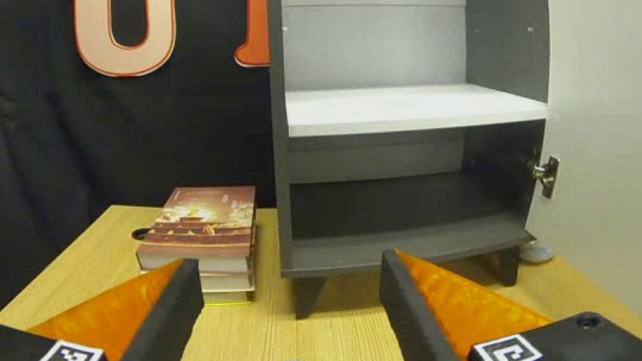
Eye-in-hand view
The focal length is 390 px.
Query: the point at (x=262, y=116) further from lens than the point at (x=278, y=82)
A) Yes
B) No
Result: A) Yes
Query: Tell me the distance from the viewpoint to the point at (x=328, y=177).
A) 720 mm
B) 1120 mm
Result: A) 720 mm
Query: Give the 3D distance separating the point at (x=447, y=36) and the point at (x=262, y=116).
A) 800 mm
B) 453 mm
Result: B) 453 mm
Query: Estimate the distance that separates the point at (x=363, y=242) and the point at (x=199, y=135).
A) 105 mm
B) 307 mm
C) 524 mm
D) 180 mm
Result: C) 524 mm
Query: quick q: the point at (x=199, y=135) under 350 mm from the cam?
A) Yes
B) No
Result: B) No
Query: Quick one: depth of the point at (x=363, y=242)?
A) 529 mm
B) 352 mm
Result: A) 529 mm
